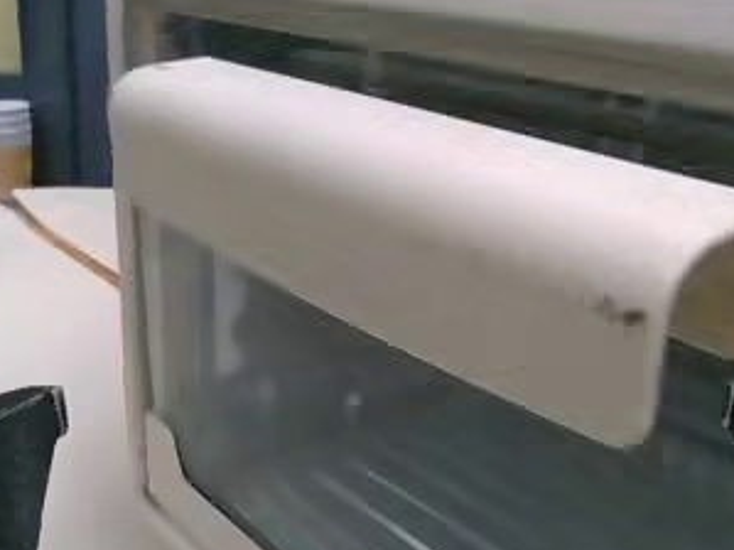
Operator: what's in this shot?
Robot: A close-up of a white-framed appliance, possibly a toaster oven, with a glass front and a wide curved white handle, sitting on a white surface with dark gripper tips at the edges.
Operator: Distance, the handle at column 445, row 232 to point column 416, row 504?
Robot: Around 17.0 cm.
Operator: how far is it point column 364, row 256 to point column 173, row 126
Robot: Around 6.0 cm.
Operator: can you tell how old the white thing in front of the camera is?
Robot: No, can't tell from the photo.
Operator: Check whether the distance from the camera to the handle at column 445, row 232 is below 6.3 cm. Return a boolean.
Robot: False
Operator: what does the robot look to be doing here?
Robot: Possibly reaching to open or close a glass door.
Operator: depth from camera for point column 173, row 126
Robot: Around 18.2 cm.
